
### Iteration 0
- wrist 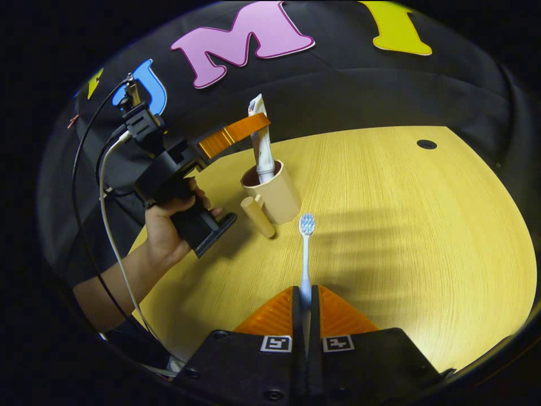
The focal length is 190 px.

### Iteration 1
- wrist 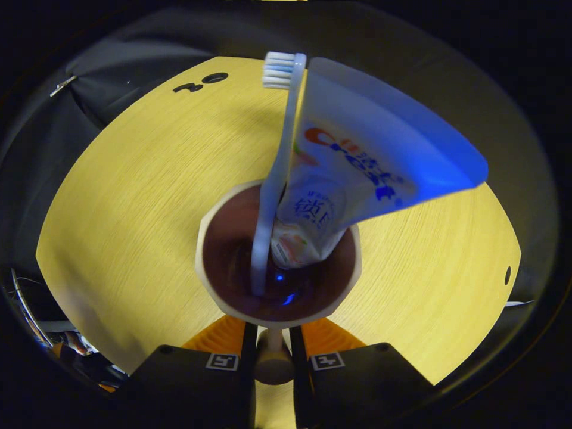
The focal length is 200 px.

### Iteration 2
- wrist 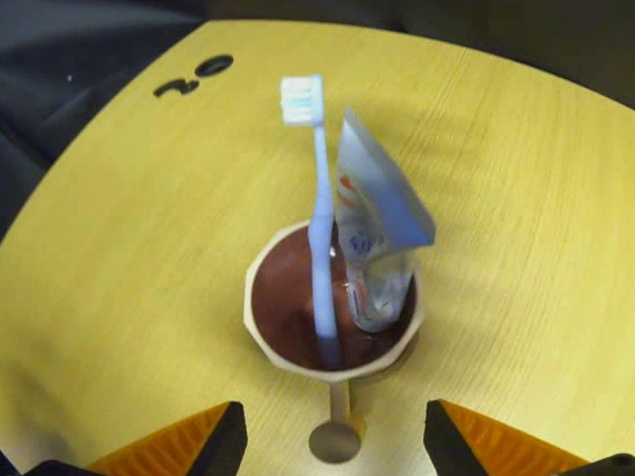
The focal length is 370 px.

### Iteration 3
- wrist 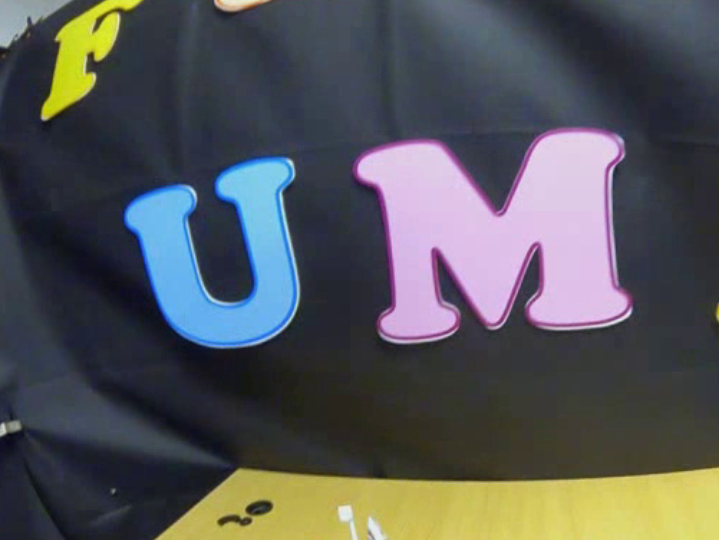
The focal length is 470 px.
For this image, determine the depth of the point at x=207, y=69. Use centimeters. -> 64.6 centimetres.
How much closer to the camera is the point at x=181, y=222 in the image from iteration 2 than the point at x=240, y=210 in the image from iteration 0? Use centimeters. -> 10.0 centimetres.
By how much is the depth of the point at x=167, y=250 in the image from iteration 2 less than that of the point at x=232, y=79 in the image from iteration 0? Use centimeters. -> 9.1 centimetres.
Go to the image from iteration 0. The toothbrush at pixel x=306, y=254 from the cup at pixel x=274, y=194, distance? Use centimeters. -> 15.3 centimetres.
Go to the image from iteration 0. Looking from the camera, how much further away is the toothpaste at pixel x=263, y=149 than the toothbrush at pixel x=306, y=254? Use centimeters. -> 9.7 centimetres.
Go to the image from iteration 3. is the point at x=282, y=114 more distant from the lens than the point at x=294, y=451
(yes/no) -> No.
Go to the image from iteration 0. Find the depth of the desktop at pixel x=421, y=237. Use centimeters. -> 18.6 centimetres.
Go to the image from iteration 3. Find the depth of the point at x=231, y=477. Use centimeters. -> 86.4 centimetres.
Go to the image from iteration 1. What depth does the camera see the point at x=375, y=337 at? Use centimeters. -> 17.0 centimetres.
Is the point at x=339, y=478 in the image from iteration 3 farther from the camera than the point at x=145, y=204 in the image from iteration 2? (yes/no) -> Yes.
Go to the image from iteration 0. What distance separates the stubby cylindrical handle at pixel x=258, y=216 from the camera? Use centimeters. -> 26.6 centimetres.
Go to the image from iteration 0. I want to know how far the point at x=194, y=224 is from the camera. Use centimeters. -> 21.2 centimetres.
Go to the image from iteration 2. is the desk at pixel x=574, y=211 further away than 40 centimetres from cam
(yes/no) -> No.
